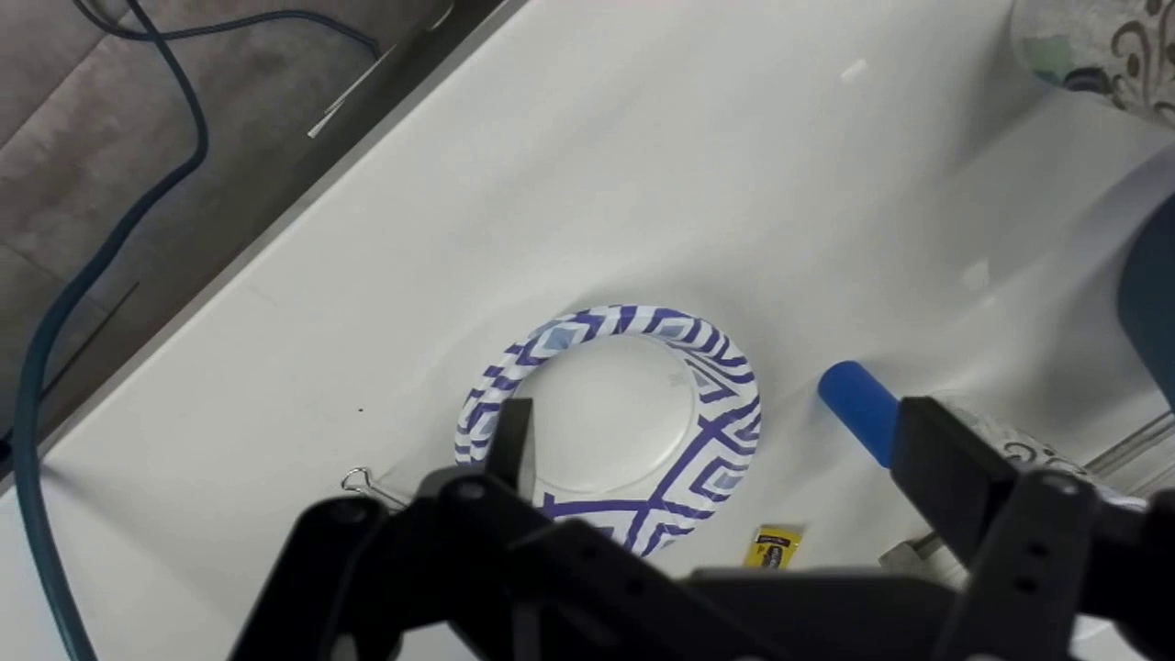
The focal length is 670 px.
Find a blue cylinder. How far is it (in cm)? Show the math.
Location: (856, 403)
Edges: (847, 428), (888, 391)
Size in the image = √((888 − 847)² + (428 − 391)²) = 55 px
Real size ≈ 2.9 cm
Distance = focal length × real size / size in the image = 670 × 2.9 / 55 = 35.3 cm
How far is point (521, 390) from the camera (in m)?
0.341
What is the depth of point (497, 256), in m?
0.306
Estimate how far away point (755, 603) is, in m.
0.090
